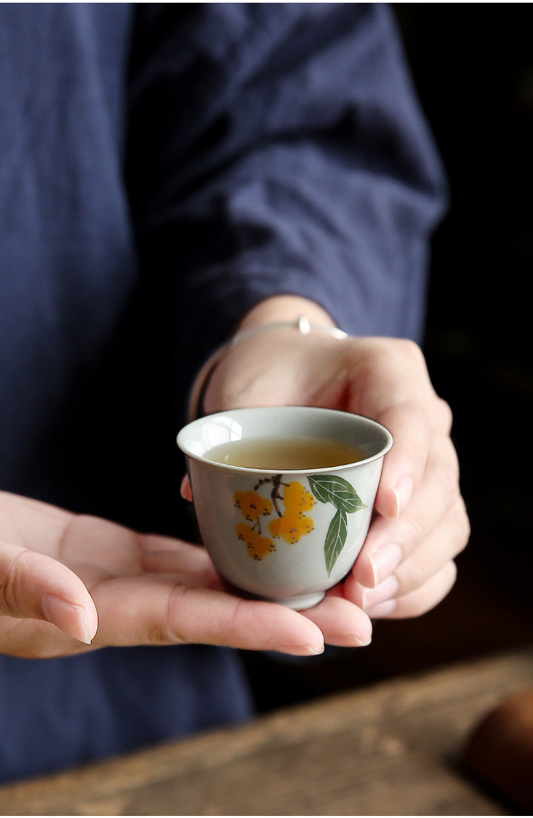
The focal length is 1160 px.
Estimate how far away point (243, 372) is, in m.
0.407
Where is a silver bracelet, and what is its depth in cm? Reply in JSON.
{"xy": [241, 336], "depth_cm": 42.9}
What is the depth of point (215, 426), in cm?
36.8
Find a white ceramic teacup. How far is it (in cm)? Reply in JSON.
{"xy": [281, 501], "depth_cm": 32.7}
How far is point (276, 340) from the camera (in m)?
0.414
